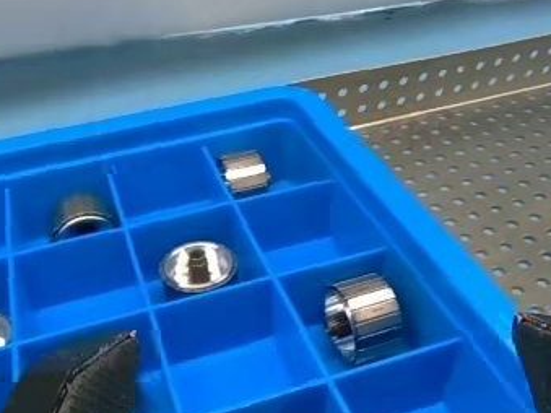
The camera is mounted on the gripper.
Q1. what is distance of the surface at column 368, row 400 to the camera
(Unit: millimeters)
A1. The camera is 228 mm from the surface at column 368, row 400.

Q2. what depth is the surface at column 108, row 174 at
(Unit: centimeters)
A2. Estimated at 32 cm.

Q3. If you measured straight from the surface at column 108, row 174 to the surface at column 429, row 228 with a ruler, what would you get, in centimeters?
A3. Best guess: 16 cm.

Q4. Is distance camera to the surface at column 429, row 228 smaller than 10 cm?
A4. No

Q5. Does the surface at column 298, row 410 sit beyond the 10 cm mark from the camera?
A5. Yes

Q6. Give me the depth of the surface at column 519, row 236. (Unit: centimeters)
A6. Around 34 cm.

